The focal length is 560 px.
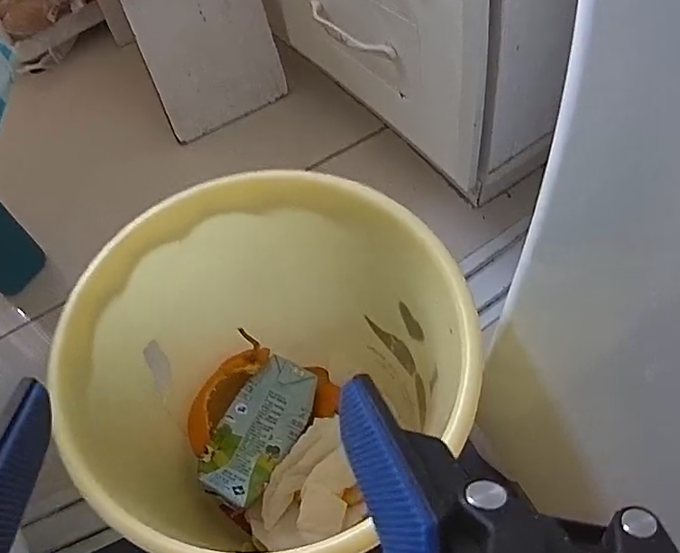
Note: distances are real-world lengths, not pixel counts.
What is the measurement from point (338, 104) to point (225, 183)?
465 millimetres

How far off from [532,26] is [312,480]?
40.0 cm

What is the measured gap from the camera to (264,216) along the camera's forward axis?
335 millimetres

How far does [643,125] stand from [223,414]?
37.6 cm

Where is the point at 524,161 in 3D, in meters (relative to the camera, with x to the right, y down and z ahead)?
(0.203, -0.118, 0.568)

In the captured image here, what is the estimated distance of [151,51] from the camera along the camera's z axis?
1.990 ft

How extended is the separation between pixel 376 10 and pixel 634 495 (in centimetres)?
43.1

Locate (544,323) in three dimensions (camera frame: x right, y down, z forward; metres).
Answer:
(0.098, 0.022, 0.251)

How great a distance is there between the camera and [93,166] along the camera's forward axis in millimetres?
723

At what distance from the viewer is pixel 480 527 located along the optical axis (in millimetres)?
75

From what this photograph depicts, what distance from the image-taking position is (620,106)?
0.148 m

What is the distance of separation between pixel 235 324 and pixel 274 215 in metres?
0.108

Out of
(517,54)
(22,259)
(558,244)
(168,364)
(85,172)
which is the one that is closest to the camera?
(558,244)

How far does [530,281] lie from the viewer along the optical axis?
0.243m

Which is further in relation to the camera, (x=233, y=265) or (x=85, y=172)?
(x=85, y=172)

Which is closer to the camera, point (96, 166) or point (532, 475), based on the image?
point (532, 475)

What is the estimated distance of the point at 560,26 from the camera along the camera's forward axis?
429mm

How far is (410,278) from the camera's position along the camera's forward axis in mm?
321

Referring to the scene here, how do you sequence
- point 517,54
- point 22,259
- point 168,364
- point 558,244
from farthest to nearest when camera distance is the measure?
1. point 22,259
2. point 517,54
3. point 168,364
4. point 558,244

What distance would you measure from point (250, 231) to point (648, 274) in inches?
9.33

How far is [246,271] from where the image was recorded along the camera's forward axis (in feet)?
1.196

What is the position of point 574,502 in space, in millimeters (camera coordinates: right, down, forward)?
(152, 136, 302)
